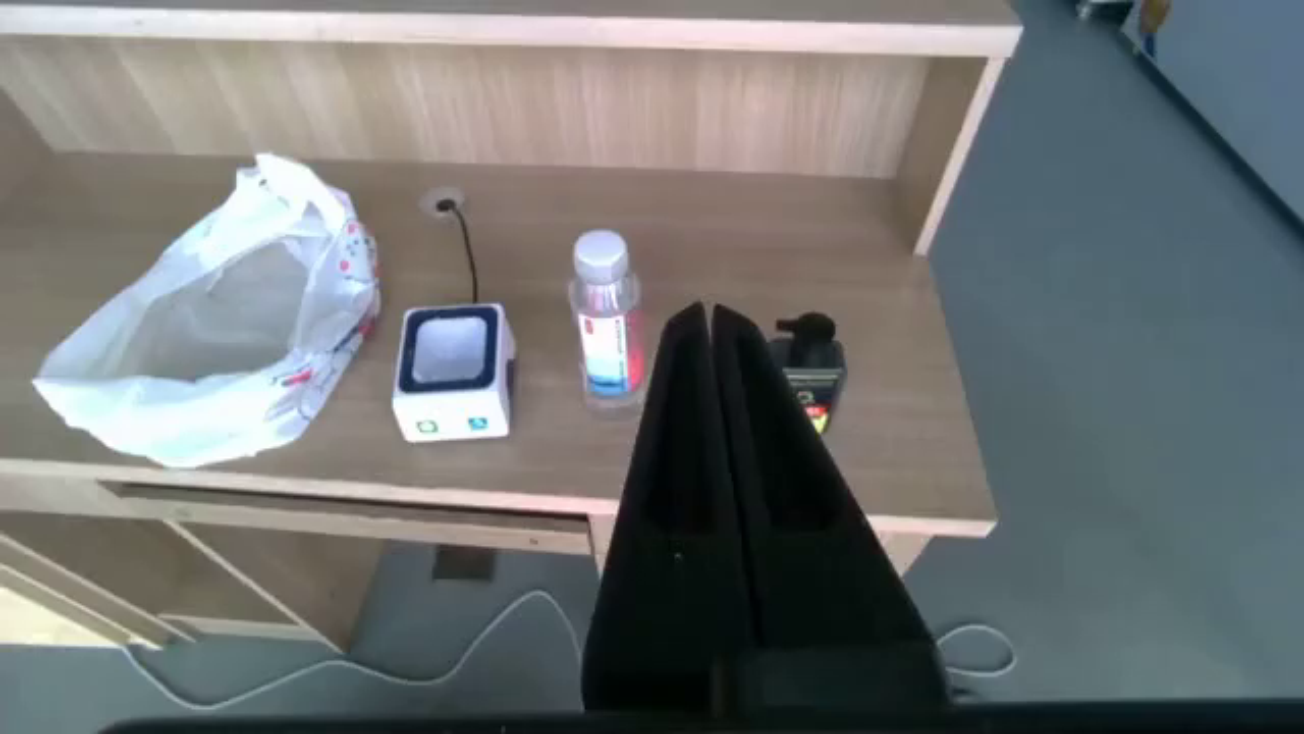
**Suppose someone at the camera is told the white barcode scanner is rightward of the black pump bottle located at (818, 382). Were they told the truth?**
no

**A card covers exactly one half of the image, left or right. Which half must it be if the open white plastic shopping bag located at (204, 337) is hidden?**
left

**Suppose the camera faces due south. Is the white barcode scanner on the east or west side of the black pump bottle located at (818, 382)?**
east

